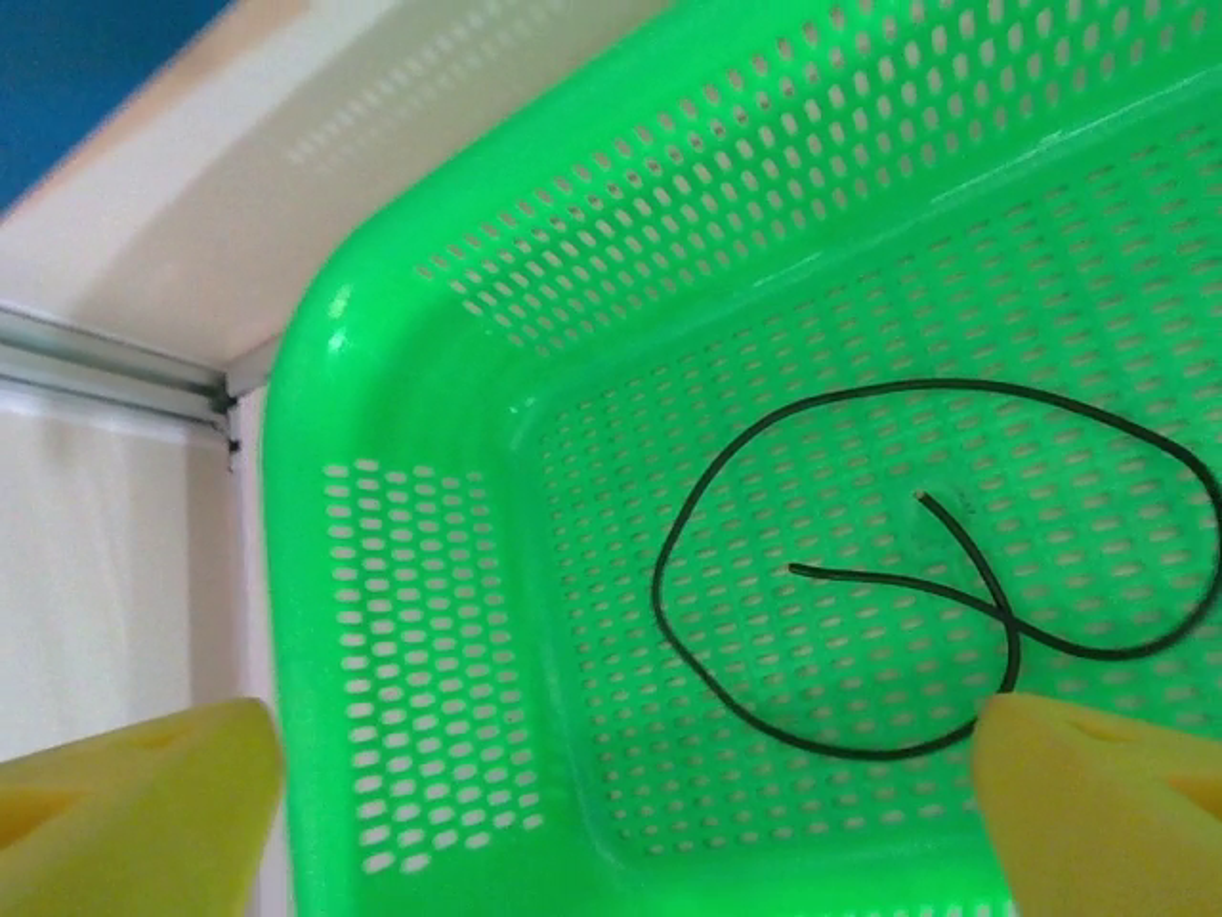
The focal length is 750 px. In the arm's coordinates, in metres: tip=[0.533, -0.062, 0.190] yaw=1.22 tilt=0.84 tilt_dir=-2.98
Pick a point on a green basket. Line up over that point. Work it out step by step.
Green basket: pixel (421, 574)
Going straight down, the gripper lands at: (876, 687)
Offset right in the picture ≈ -0.143 m
Offset up in the picture ≈ 0.039 m
Picture right, in the arm's axes = (cos(yaw), sin(yaw)) = (cos(1.22), sin(1.22)) = (0.344, 0.939)
Picture up, in the arm's axes = (-sin(yaw), cos(yaw)) = (-0.939, 0.344)
Move = offset right * picture right + offset up * picture up = -0.143 * (0.344, 0.939) + 0.039 * (-0.939, 0.344) = (-0.086, -0.121) m
New position = tip + move = (0.533, -0.062) + (-0.086, -0.121) = (0.447, -0.183) m
Length of the move = sqrt((-0.086)^2 + (-0.121)^2) = 0.148 m
Already lined up (within 0.02 m)? 0.148 >= 0.02, so no
